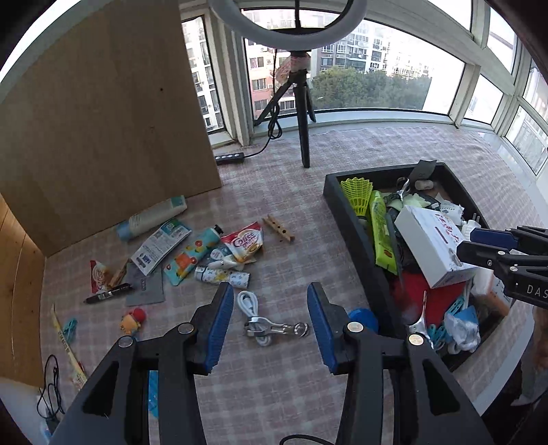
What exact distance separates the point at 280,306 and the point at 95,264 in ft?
1.09

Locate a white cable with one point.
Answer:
[248, 305]

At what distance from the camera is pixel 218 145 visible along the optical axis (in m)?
0.44

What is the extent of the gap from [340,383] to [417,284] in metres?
0.16

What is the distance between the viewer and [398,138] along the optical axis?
0.45 metres

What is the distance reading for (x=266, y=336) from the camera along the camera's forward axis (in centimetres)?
23.1

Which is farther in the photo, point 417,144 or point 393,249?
point 417,144

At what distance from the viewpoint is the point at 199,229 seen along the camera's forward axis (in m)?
0.33

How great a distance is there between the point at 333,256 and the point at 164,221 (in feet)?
0.94

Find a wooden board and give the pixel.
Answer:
(103, 103)

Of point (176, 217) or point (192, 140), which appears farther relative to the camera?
point (176, 217)

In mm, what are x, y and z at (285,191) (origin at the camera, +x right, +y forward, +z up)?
(26, 364, 70)

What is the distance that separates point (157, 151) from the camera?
11.34 inches

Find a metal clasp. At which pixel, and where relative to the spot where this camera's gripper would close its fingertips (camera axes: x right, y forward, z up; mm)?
(274, 329), offset (5, 98, -81)

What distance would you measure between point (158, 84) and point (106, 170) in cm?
17.2

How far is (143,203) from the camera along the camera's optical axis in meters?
0.34

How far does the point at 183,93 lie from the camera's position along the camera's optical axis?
0.24 metres

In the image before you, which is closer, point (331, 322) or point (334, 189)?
point (331, 322)

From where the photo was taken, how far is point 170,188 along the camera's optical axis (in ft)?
1.12

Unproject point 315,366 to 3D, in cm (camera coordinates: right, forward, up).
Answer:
(5.6, 21.8, -16.7)
